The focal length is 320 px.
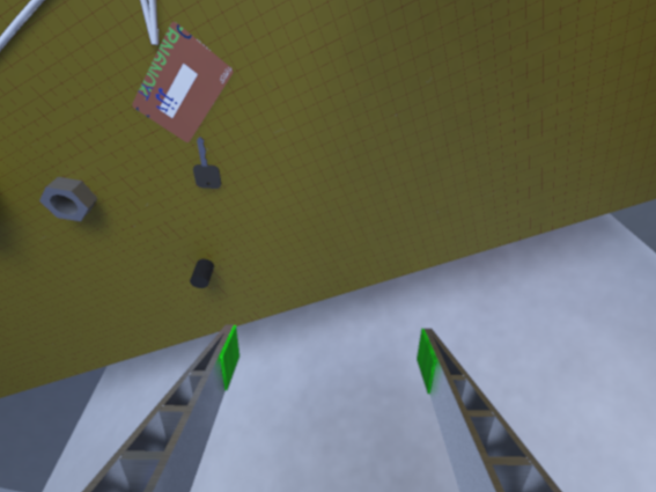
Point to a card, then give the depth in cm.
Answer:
(182,83), 27.9 cm

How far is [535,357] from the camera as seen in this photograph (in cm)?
48.6

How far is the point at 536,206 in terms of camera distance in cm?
37.8

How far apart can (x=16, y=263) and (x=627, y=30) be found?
0.692 meters

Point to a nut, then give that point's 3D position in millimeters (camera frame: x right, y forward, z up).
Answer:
[64,203], at (-283, 349, 46)

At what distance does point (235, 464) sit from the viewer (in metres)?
0.564

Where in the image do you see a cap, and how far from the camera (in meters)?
(201, 273), 0.401 meters

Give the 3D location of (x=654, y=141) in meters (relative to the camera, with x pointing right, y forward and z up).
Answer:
(0.338, 0.327, 0.108)

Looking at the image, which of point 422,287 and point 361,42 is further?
point 422,287

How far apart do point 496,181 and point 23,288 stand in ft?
2.051

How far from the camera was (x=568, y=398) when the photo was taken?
435mm

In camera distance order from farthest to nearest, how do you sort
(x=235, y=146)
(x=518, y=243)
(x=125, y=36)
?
(x=518, y=243)
(x=235, y=146)
(x=125, y=36)

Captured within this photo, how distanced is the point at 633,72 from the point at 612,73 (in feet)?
0.061

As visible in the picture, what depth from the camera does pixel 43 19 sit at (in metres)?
0.247

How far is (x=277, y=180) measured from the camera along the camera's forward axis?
34.6cm

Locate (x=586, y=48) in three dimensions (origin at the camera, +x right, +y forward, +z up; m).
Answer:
(0.220, 0.269, 0.169)

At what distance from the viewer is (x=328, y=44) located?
26.3 centimetres

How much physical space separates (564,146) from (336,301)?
51.0 cm

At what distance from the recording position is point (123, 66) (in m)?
0.270

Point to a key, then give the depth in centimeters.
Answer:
(206, 170), 33.3 centimeters
